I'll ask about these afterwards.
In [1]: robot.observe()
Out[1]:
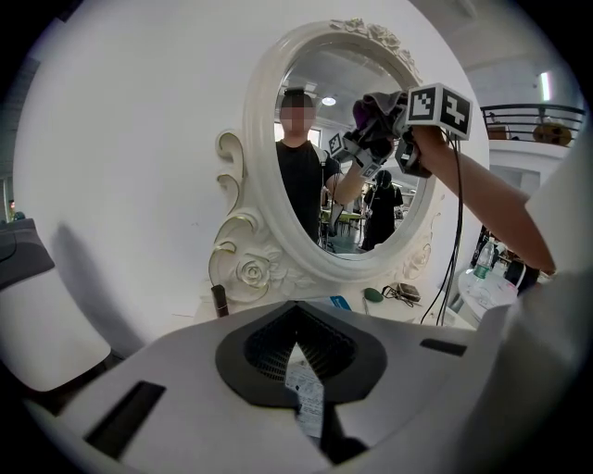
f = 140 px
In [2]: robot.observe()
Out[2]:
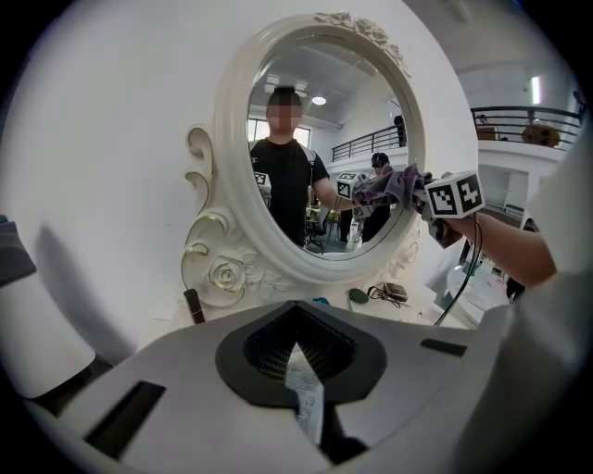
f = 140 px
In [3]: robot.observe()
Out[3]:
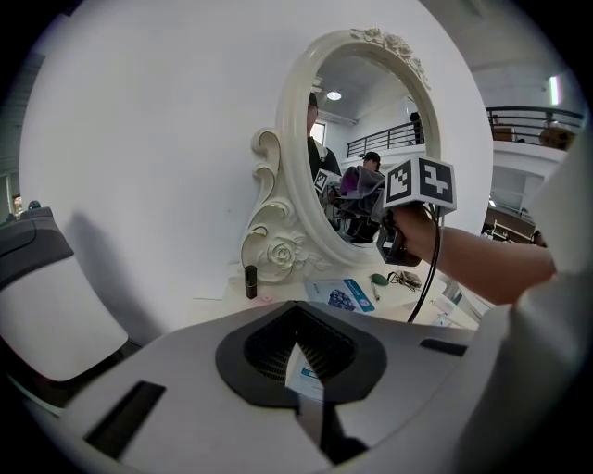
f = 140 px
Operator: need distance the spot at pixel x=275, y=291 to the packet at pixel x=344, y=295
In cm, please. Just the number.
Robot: 16.2
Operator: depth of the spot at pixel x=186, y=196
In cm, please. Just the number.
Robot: 23.3
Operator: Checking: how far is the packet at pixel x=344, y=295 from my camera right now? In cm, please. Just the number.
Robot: 30.9
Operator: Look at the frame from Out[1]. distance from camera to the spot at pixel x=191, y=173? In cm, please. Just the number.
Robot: 19.6
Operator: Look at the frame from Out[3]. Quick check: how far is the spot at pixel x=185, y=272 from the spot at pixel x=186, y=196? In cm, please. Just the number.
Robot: 19.8
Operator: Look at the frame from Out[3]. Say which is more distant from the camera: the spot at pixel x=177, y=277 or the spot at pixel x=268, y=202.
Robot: spot at pixel x=177, y=277
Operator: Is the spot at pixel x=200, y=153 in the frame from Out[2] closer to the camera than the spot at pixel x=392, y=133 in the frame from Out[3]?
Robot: Yes
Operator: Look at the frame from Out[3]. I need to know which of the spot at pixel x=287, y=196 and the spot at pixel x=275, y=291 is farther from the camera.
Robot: spot at pixel x=275, y=291
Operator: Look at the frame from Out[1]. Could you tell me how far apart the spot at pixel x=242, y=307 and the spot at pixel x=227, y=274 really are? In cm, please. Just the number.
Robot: 8.2
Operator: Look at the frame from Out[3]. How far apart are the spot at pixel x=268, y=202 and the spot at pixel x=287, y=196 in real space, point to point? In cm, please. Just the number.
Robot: 3.8
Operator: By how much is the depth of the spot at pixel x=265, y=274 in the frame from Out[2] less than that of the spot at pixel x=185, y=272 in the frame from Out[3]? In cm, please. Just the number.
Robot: 4.5
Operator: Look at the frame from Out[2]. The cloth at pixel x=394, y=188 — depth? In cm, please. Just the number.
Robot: 27.7
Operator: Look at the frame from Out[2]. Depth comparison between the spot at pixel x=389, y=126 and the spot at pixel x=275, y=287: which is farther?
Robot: spot at pixel x=389, y=126
